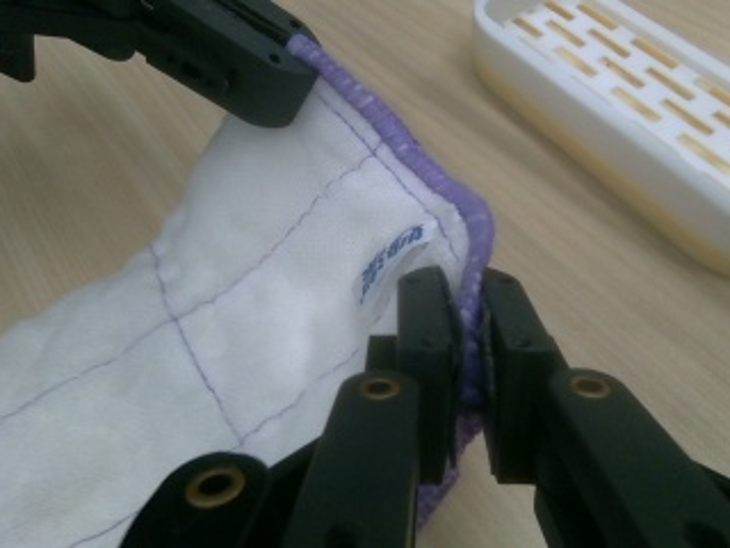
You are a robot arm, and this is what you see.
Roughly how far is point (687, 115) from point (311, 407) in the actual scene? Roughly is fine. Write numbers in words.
Seven inches
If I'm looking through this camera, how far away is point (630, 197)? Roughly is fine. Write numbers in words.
Six inches
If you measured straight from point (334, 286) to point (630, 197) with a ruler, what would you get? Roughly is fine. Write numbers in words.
Four inches
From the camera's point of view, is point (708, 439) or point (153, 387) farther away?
Point (153, 387)
